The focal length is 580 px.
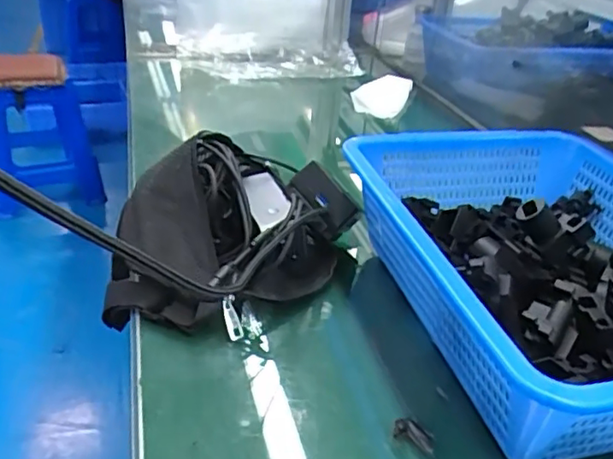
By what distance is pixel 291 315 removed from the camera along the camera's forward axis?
0.570 metres

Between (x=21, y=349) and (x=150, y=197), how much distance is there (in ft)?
4.313

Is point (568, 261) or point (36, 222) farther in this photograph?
point (36, 222)

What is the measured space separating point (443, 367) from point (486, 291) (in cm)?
10.5

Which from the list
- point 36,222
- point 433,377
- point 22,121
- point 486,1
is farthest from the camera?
point 22,121

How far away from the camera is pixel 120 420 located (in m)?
1.458

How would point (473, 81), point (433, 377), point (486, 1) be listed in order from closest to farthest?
point (433, 377)
point (473, 81)
point (486, 1)

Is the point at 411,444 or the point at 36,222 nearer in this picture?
the point at 411,444

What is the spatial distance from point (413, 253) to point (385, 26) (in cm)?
100.1

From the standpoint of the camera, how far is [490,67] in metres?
1.138

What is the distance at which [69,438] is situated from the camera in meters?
1.341

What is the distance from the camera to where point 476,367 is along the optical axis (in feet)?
1.404

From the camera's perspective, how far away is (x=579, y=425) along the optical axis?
1.228 ft

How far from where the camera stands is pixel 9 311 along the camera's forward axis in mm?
1809

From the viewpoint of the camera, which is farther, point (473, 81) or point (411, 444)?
point (473, 81)

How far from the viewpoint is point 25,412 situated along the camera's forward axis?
1430 mm

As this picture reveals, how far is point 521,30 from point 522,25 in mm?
11

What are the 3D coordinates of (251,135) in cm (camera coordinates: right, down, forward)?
(-14.2, -24.5, 151.8)

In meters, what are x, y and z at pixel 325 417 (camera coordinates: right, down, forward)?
(0.015, 0.146, 0.451)

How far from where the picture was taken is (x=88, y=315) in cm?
177.6

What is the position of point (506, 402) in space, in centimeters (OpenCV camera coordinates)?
(13.5, 11.7, 39.1)

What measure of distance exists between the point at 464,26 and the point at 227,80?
0.513 m

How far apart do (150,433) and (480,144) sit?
0.454m
